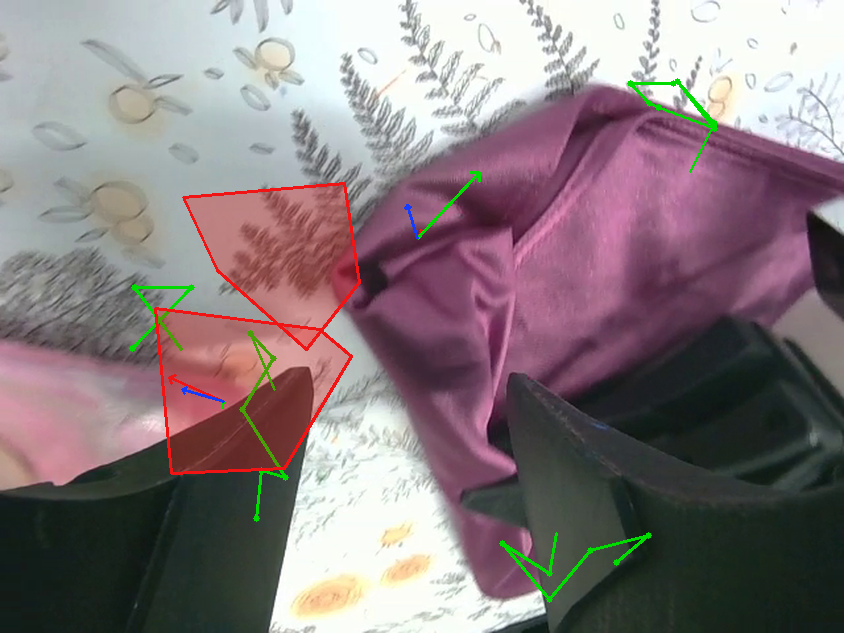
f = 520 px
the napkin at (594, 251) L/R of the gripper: Right
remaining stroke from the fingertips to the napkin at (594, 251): 5 cm
